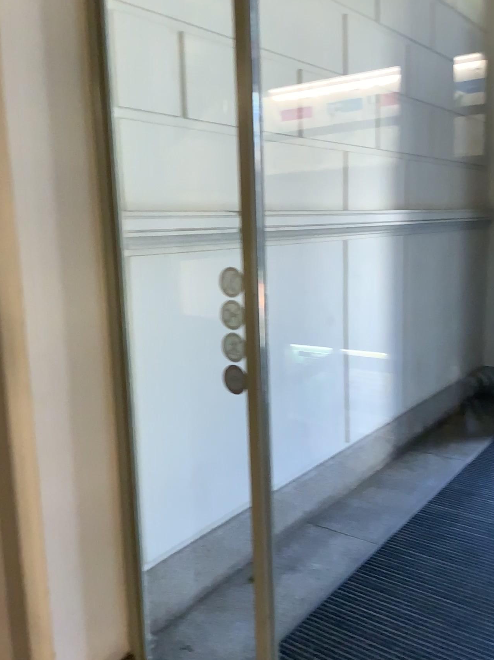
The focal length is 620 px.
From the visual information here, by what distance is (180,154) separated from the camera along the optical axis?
108 inches

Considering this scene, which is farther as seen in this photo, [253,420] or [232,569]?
[232,569]

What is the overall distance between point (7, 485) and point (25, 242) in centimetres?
87

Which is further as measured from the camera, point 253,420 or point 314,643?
point 314,643

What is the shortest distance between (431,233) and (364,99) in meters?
1.36

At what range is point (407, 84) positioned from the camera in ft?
14.5

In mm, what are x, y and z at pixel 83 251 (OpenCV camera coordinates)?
(-582, -280, 2197)

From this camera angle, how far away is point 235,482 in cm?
325

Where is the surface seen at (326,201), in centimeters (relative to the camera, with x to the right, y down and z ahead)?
(48, -78, 376)

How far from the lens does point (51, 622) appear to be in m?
2.23

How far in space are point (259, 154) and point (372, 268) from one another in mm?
1516

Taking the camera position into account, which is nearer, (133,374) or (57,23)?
(57,23)

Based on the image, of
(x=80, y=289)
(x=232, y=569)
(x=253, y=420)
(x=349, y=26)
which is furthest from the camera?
(x=349, y=26)

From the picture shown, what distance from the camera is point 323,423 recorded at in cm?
393

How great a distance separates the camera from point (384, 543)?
136 inches

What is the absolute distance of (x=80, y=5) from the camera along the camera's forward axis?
2.08 m

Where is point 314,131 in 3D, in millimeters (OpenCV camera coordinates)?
(389, -1145, 3571)

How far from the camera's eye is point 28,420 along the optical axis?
6.98 feet

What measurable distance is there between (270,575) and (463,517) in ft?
7.04

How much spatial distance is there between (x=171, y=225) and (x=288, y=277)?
3.27 feet

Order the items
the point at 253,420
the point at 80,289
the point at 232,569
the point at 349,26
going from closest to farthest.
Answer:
the point at 253,420 → the point at 80,289 → the point at 232,569 → the point at 349,26

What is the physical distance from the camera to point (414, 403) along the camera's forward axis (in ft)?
16.1

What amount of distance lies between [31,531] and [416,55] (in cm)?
405
